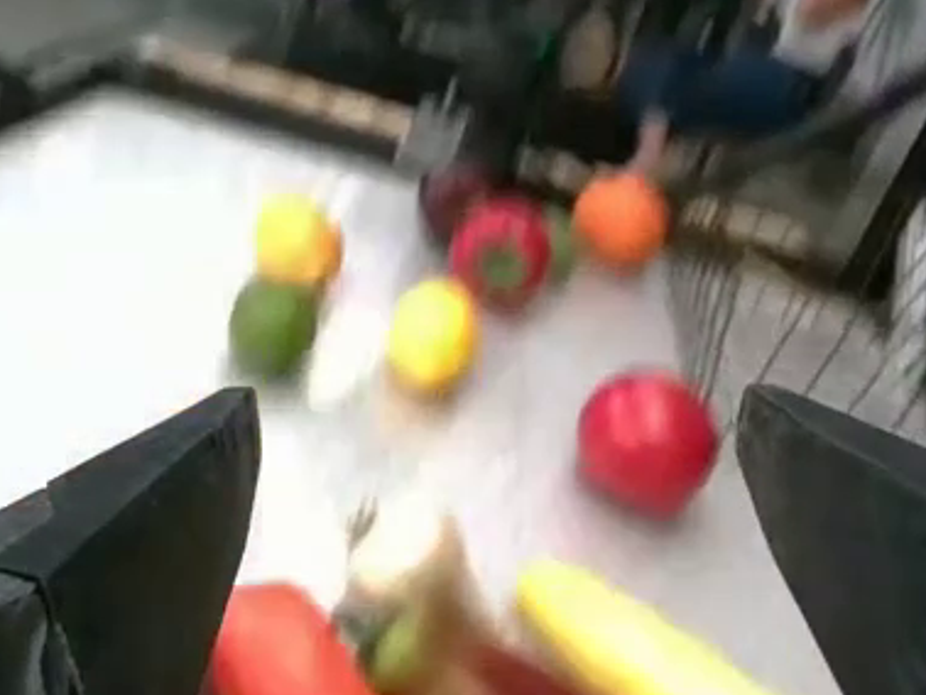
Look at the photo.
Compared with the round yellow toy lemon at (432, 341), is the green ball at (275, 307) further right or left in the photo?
Left.
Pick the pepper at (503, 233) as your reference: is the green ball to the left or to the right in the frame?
Left.
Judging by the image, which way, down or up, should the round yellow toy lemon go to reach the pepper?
Up.
